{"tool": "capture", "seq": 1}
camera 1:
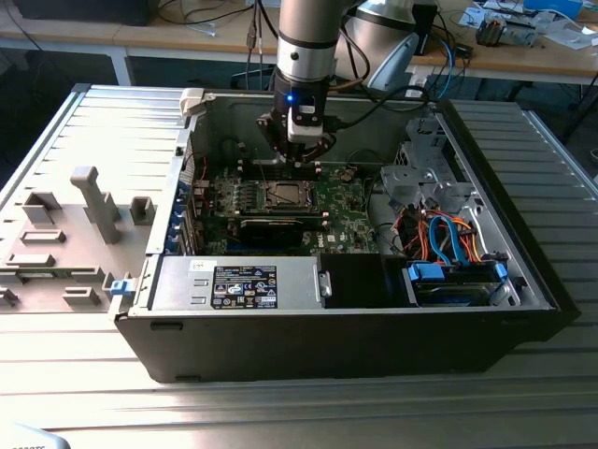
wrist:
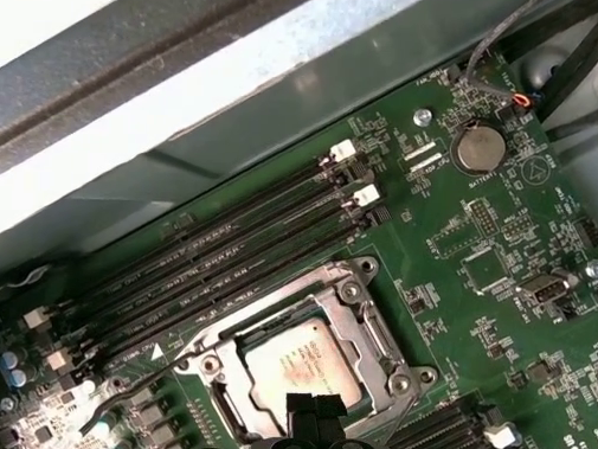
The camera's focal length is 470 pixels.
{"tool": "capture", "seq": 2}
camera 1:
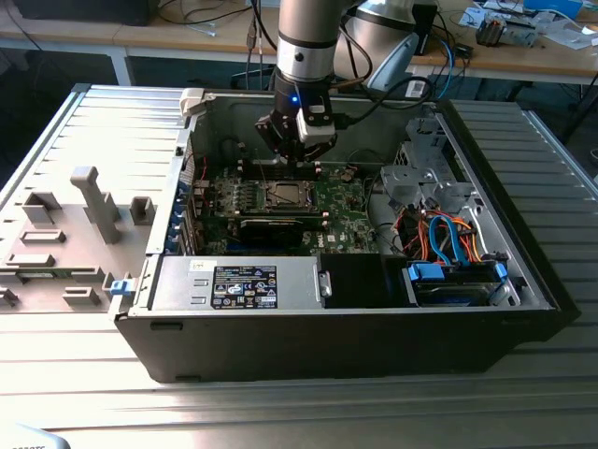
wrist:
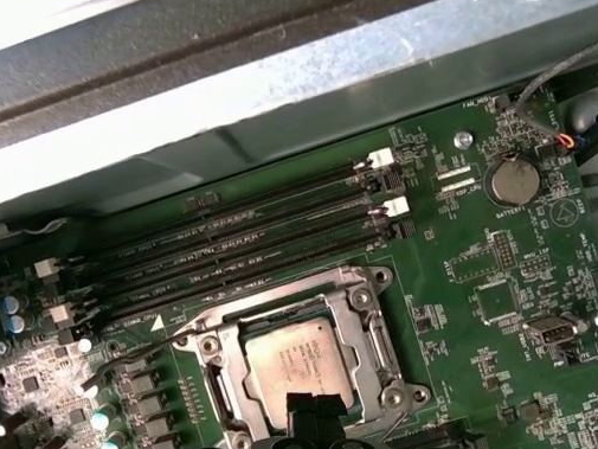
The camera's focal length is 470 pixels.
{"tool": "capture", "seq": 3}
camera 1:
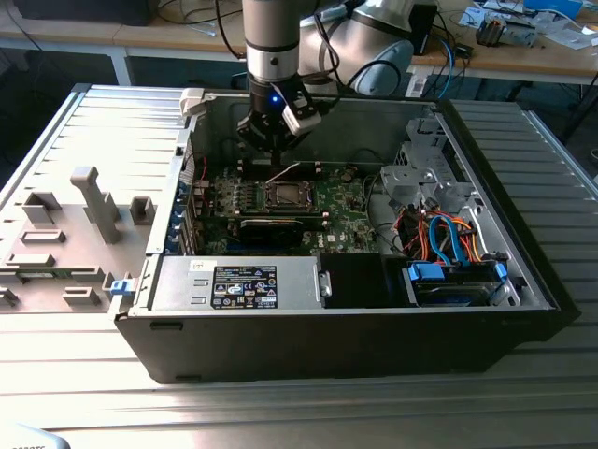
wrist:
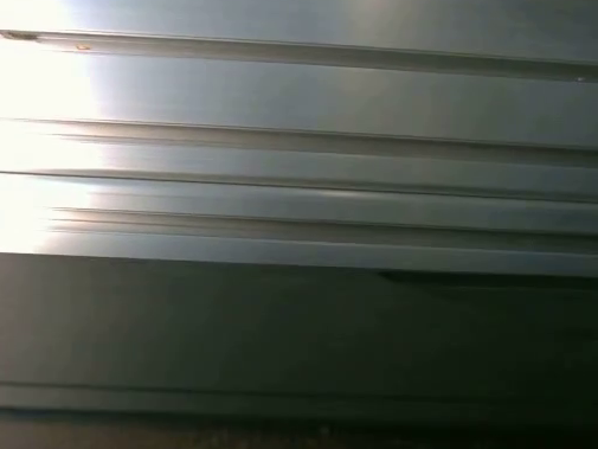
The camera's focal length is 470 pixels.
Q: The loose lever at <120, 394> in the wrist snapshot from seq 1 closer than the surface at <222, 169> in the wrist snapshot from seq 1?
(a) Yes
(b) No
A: b
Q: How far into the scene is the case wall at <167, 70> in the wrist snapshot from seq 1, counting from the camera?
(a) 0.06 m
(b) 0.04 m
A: a
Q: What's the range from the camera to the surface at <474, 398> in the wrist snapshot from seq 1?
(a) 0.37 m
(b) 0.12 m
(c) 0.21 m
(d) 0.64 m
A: c
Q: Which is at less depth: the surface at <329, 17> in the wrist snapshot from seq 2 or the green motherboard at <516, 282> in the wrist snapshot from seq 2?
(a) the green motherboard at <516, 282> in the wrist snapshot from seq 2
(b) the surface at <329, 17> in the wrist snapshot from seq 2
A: b
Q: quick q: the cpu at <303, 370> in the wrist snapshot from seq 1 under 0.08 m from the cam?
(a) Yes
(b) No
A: b
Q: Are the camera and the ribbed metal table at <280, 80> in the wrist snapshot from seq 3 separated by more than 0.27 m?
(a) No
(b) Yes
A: a
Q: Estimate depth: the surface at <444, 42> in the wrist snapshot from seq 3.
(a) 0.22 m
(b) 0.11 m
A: a
